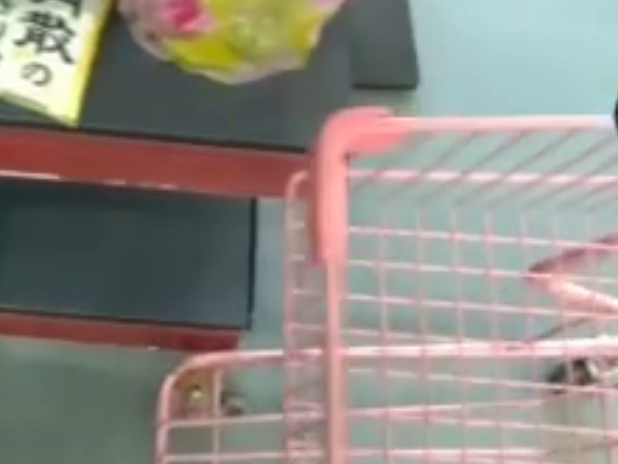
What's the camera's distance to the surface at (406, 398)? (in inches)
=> 44.5 in
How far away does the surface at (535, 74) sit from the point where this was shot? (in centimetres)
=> 148.6 cm
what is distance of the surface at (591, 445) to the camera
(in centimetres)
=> 116.6 cm
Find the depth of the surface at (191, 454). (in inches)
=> 40.9 in
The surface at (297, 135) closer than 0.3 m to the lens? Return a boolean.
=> false
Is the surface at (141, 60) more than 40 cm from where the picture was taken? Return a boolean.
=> true
